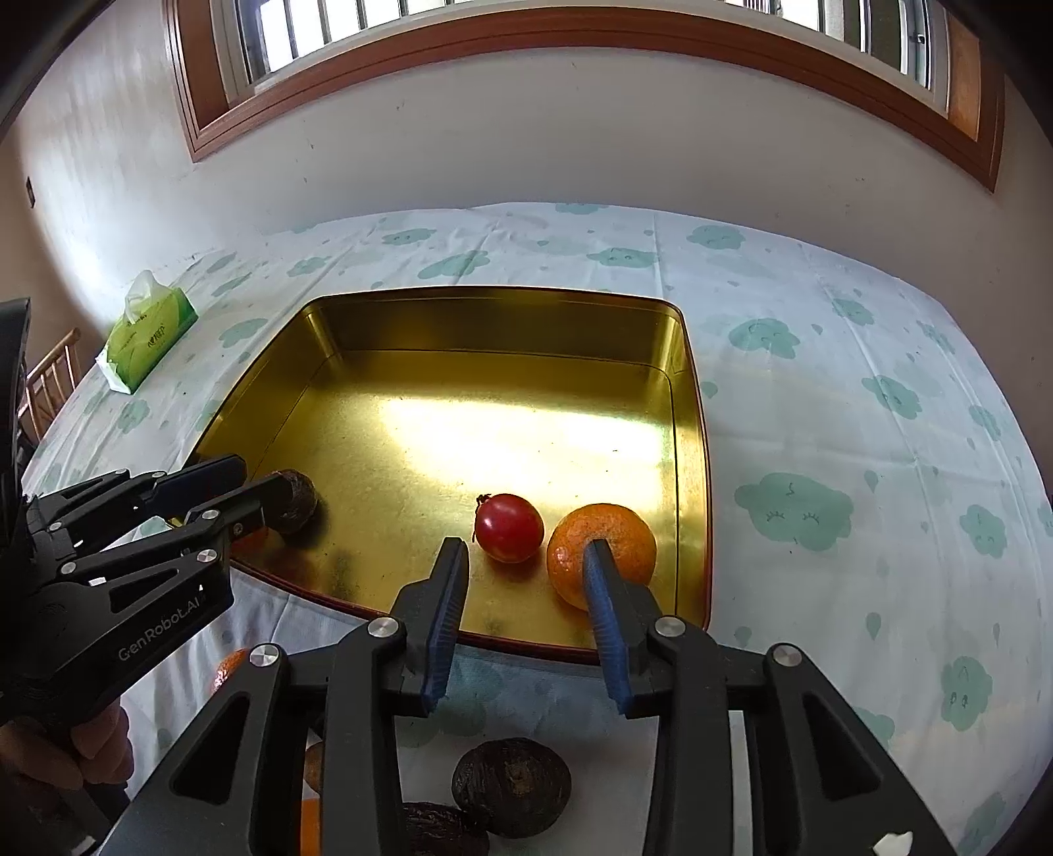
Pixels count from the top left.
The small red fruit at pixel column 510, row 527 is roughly 27 mm across.
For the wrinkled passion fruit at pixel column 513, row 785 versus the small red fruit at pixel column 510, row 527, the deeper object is the small red fruit.
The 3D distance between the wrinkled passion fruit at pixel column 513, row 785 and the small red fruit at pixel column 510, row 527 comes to 95 mm.
